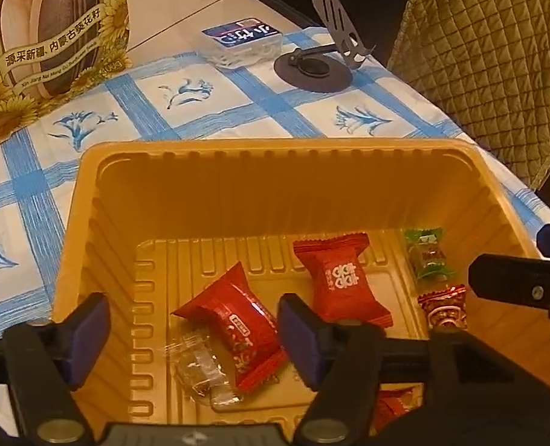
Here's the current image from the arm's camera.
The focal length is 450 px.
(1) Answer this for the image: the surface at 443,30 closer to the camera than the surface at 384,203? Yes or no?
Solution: No.
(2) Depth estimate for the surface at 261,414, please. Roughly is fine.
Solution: Around 23 cm.
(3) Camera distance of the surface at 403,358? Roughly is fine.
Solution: Maybe 9 cm.
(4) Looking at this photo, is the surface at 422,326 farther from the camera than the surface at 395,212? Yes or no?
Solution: No.
